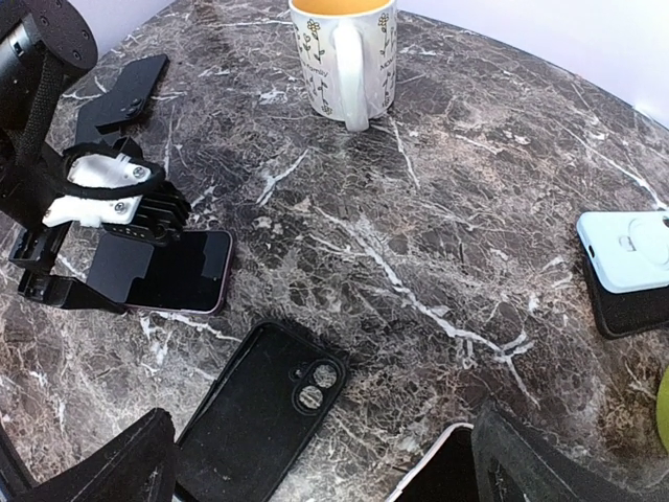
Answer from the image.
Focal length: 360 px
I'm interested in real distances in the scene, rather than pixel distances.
As the crow flies, the point at (526, 368) to the point at (212, 112) is 384 millimetres.
As the crow flies, the point at (551, 114) to the point at (287, 46) is 323 millimetres.
As the crow flies, the point at (101, 192) to the point at (353, 283) is 180 millimetres.
From where the picture was taken, the point at (212, 112) is about 362 millimetres away.
